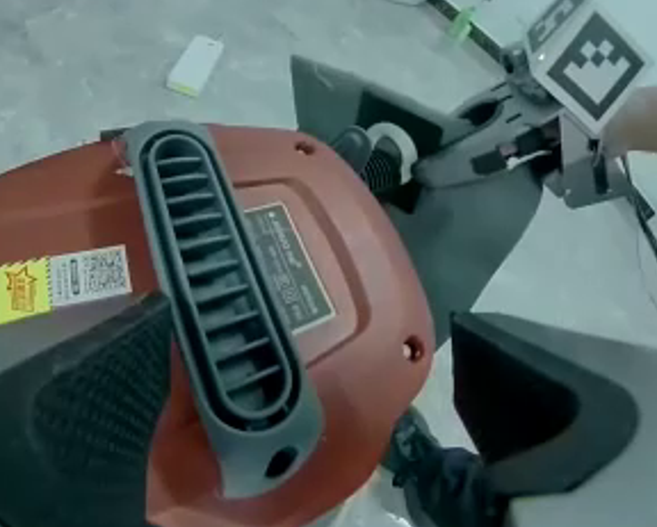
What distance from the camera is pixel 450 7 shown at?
181.0cm

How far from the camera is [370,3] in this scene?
1.420m

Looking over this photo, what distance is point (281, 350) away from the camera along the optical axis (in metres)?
0.107

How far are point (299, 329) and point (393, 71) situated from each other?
4.270 feet

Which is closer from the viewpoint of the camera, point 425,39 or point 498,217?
point 498,217

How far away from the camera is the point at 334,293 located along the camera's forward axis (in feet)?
0.450

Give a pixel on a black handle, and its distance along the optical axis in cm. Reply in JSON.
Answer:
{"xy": [220, 286], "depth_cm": 10.7}

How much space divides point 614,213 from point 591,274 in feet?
2.318

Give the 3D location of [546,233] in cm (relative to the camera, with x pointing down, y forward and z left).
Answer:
(-6.7, 111.6, -76.3)

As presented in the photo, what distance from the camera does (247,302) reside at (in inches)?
4.28

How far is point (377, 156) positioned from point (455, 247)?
114 millimetres

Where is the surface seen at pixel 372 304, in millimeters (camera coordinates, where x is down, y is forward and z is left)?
(16, 140, -17)

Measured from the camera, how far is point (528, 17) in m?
1.574

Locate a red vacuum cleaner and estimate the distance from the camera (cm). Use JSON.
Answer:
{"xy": [21, 261], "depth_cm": 10.5}

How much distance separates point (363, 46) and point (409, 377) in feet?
4.433

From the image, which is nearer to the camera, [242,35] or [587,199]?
[587,199]

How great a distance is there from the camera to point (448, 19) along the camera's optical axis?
1844mm

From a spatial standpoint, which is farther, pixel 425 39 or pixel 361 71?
pixel 425 39

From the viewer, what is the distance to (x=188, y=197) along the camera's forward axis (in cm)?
10.6
